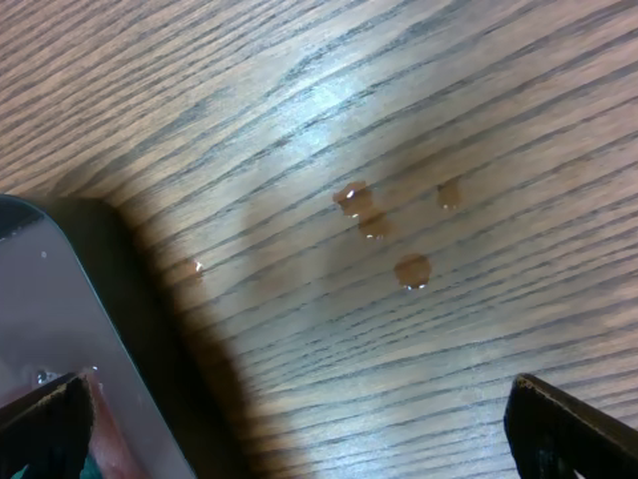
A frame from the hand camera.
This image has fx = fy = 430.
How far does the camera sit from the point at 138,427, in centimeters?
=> 19.2 cm
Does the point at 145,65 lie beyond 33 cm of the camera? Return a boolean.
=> false
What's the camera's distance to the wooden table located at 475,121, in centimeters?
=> 14.8 cm
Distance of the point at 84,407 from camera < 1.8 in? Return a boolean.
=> false
